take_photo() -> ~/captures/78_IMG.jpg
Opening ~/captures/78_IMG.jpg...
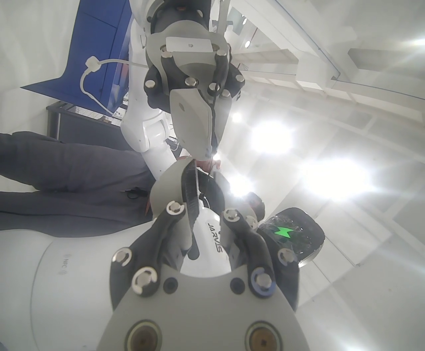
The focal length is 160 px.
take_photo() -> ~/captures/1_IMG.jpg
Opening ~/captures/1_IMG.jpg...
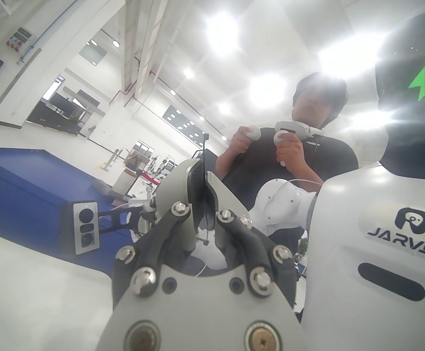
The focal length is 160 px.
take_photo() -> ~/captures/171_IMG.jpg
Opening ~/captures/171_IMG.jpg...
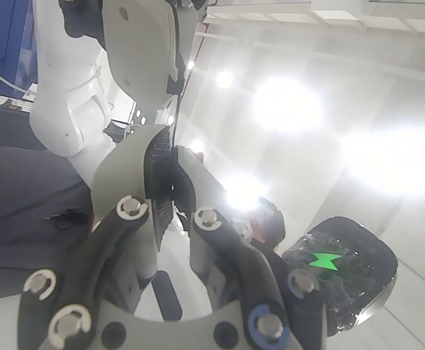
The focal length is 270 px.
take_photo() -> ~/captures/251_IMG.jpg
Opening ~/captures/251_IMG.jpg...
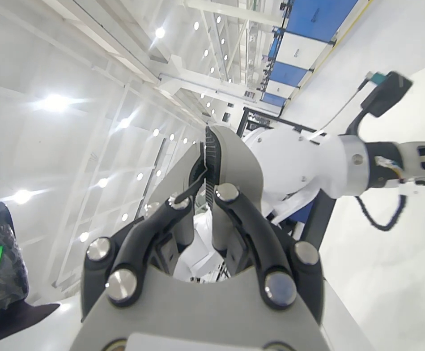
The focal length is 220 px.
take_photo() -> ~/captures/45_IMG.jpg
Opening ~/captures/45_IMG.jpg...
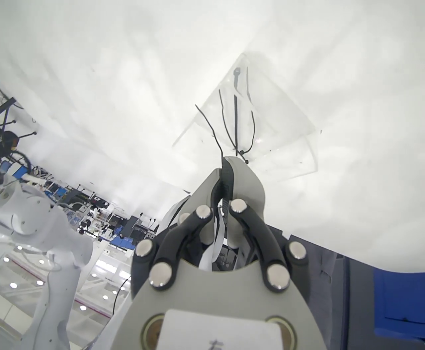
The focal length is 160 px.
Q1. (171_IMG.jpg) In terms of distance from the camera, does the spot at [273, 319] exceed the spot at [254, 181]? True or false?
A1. False.

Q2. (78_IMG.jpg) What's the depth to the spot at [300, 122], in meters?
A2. 5.23

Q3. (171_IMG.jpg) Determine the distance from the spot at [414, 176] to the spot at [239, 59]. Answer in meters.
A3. 4.49

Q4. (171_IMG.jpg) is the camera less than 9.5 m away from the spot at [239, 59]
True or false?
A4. True.

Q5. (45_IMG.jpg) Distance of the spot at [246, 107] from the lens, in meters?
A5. 0.14

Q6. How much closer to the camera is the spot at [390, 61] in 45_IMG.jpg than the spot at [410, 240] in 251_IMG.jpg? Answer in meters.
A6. 0.34

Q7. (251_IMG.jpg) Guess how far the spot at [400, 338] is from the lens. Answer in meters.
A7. 0.37

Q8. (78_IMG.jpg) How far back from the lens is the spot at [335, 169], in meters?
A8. 4.47

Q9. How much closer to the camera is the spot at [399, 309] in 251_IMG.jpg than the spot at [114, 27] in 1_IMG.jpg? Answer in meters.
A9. 4.35

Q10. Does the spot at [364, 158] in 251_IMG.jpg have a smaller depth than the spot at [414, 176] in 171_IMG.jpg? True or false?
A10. True.

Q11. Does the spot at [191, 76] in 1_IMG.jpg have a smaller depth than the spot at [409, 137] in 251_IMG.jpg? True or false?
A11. False.

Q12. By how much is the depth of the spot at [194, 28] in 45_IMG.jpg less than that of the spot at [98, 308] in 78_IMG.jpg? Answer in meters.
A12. 0.14

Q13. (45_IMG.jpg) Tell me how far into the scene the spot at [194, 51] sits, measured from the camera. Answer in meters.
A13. 0.11

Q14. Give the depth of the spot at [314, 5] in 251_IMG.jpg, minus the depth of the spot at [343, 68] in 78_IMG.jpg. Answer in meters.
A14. -0.82

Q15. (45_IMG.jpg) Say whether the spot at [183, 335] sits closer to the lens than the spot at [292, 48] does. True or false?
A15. True.

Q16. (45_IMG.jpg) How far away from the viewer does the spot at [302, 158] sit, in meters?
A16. 0.16

